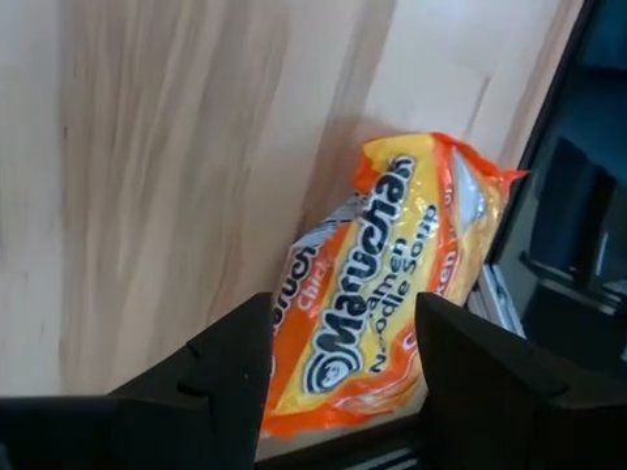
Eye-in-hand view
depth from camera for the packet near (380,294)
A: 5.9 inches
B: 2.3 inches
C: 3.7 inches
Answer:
A
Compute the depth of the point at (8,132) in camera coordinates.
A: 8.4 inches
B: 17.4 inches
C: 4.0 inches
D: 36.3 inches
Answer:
C
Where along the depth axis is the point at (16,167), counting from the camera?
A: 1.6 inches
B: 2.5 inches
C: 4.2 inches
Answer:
C
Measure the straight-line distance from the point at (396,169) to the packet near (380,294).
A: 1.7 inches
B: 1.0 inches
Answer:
A
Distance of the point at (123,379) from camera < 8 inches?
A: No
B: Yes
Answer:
B
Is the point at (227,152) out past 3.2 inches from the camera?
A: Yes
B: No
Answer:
A
